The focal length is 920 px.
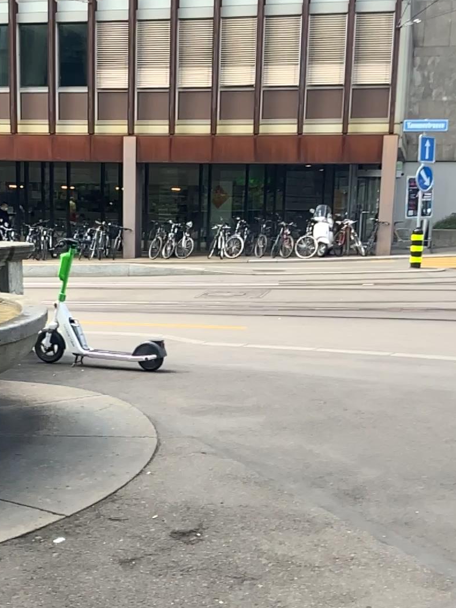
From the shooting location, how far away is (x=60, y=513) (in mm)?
4189

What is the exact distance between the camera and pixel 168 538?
12.9ft

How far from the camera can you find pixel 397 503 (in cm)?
447

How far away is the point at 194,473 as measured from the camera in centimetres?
485
